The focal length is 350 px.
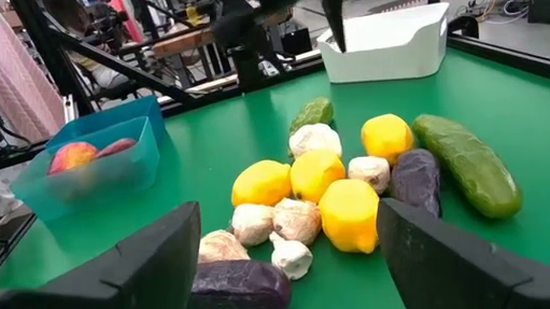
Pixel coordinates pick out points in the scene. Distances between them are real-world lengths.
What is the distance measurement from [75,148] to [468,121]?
54.6 centimetres

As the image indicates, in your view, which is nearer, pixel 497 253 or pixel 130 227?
pixel 497 253

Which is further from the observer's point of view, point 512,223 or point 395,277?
point 512,223

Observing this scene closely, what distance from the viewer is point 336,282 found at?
0.270m

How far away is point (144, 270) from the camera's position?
6.3 cm

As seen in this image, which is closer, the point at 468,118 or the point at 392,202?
the point at 392,202

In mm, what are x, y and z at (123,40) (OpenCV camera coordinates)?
(-1201, -901, 2662)

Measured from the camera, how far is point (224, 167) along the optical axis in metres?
0.500

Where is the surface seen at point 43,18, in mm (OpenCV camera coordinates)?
(-466, -273, 666)

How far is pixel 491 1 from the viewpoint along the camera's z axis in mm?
4244

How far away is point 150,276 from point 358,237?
226mm

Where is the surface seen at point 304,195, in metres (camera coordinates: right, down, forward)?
(0.027, 0.039, 0.336)

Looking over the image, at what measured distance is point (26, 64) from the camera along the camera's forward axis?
306.6cm

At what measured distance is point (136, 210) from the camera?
45.8 cm

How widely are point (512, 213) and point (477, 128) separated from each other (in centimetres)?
16.0

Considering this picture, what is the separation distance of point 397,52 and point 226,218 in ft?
1.277

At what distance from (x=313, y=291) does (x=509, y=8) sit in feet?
15.811

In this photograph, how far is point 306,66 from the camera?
766 mm

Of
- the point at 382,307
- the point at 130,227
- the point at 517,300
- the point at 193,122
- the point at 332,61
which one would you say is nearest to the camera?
the point at 517,300

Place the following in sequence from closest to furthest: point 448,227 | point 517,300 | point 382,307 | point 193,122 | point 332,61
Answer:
1. point 517,300
2. point 448,227
3. point 382,307
4. point 332,61
5. point 193,122

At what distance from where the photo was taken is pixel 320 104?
495 millimetres

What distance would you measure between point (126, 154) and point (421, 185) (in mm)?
371

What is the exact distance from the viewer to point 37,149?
809mm
